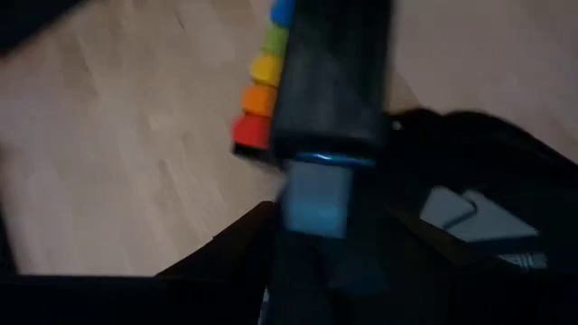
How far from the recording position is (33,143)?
37.0cm

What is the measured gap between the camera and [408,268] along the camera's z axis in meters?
0.079

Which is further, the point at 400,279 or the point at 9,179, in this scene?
the point at 9,179

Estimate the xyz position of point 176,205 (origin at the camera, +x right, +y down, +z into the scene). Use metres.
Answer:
(-0.127, 0.044, 0.322)

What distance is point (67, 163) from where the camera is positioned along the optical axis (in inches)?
13.97

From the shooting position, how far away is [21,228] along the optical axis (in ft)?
1.153

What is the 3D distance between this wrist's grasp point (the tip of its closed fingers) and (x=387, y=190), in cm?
7.2

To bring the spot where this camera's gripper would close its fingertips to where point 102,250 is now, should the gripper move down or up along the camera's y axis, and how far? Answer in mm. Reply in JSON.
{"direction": "down", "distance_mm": 78}

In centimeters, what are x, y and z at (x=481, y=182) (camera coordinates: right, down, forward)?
(9.2, 0.8, 14.0)

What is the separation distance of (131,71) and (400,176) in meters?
0.345

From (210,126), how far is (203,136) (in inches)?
0.54

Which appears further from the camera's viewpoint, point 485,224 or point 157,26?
point 157,26

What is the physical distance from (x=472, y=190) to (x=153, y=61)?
1.186 feet

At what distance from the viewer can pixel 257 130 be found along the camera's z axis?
212mm

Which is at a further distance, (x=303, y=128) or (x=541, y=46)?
(x=541, y=46)

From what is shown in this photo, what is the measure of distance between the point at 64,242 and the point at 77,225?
2.5 centimetres

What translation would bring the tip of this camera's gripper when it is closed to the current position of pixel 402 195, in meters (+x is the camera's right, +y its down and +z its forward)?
(0.050, -0.003, 0.049)

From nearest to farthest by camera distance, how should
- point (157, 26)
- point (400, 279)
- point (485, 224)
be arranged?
point (400, 279), point (485, 224), point (157, 26)

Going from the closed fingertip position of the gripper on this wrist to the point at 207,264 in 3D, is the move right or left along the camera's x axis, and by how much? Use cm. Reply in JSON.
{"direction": "left", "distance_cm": 2.8}

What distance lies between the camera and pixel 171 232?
318mm

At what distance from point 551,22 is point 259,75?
283 mm

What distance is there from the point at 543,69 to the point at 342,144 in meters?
0.298

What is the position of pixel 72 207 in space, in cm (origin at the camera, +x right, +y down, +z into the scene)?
(-26.0, 5.0, 34.5)

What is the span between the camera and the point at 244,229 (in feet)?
0.266

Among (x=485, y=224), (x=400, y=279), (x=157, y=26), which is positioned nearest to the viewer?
(x=400, y=279)

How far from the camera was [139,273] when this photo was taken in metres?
0.315

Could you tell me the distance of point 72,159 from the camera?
1.162 feet
